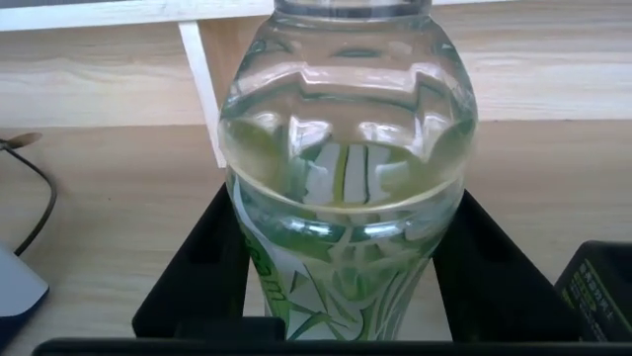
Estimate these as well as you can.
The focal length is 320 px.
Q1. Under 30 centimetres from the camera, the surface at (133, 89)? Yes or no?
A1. no

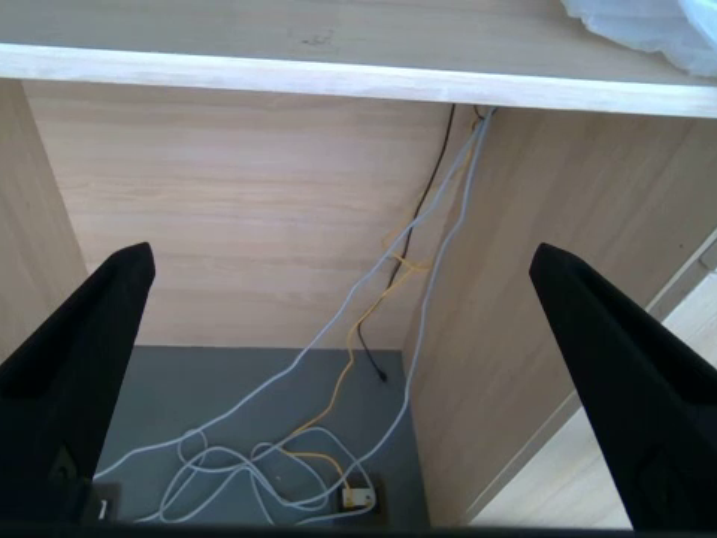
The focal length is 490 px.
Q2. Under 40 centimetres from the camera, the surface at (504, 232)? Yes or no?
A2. no

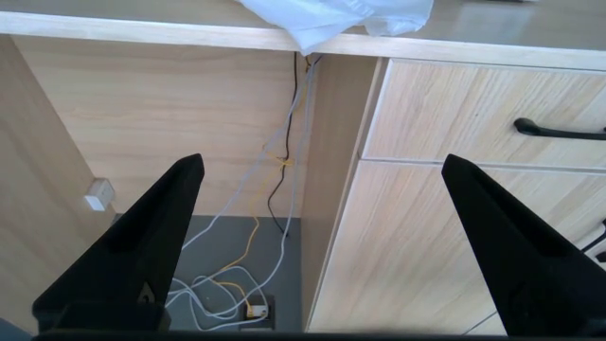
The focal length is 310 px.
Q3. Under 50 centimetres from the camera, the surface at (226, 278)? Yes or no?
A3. no

